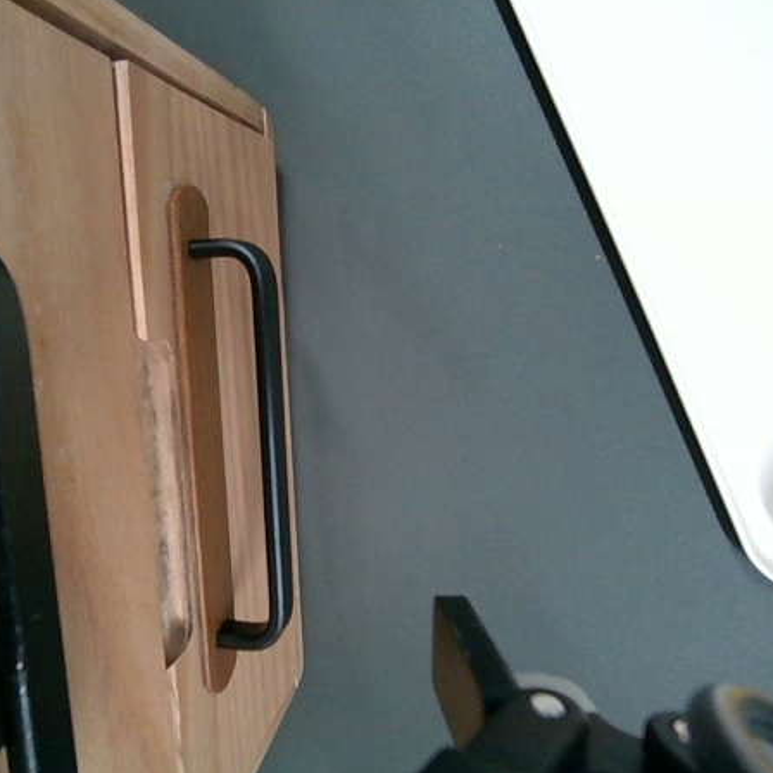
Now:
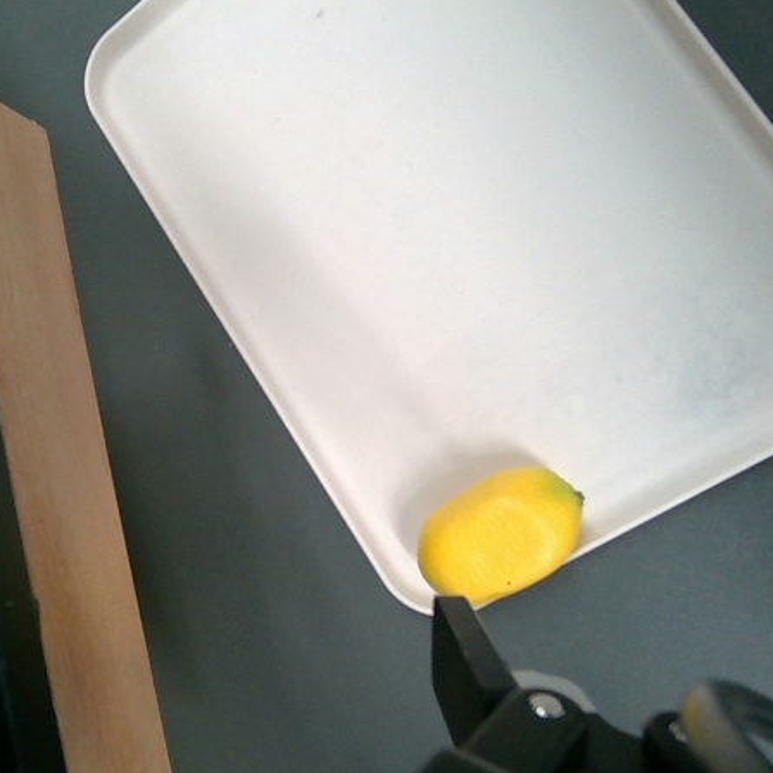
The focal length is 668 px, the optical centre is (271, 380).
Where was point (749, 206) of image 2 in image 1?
out of view
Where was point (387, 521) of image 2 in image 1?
[755, 481]
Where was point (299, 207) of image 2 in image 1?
[739, 101]
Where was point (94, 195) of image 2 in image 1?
[455, 49]
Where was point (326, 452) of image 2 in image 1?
[696, 397]
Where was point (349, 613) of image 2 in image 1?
[673, 570]
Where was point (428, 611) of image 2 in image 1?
out of view
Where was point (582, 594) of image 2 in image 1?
out of view
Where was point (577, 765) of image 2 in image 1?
on the gripper
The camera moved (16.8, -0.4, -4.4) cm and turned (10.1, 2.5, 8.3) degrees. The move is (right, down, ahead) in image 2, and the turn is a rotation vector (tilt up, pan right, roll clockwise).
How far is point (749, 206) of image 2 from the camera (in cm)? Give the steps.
Same point in image 1: out of view, so can't triangulate
Estimated depth ~ 31.2 cm
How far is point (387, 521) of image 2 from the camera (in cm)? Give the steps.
Same point in image 1: (755, 481)
Lens distortion: small
Corrected for the turn = (755, 481) rotated by (-10.1, -2.5, -8.3) degrees = (745, 530)
Disparity in x = 745 - 387 = 358 px
Pixels from centre = 745 - 271 = 474 px
Depth = (focal length * move right - pixels from centre * move ahead) / disparity = (668 * 16.8 - 474 * (-4.4)) / 358 = (11222.4 - (-2085.6)) / 358 = 13308 / 358 = 37.2 cm
